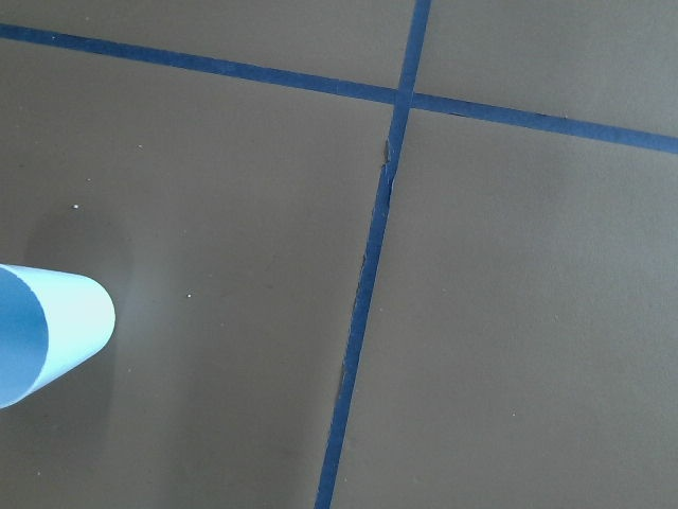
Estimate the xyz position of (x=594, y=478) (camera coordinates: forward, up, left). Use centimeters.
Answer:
(31.2, -14.4, -16.3)

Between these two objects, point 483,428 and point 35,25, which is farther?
point 35,25

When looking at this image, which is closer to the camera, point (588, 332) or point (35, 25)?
point (588, 332)

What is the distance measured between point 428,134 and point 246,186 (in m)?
0.12

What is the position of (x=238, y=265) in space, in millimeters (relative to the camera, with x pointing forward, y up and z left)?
(328, -9, 68)

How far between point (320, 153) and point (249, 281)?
97mm

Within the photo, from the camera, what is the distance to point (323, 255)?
1.062 ft

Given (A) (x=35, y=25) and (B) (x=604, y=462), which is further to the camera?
(A) (x=35, y=25)

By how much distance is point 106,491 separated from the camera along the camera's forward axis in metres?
0.33

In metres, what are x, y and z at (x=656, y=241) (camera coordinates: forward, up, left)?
(0.309, 0.007, -0.200)

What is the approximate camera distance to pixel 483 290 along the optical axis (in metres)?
0.32

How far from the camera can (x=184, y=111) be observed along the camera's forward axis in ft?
1.08

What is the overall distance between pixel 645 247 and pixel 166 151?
0.32 m

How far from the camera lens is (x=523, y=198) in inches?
12.38

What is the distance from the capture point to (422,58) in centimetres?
31.9

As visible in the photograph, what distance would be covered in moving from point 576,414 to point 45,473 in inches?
14.15

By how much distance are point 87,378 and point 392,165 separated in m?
0.25

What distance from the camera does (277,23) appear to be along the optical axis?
32.5 cm

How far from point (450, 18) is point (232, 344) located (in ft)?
0.84

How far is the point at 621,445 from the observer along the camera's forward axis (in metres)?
0.31

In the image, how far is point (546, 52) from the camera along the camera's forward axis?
31.3 cm
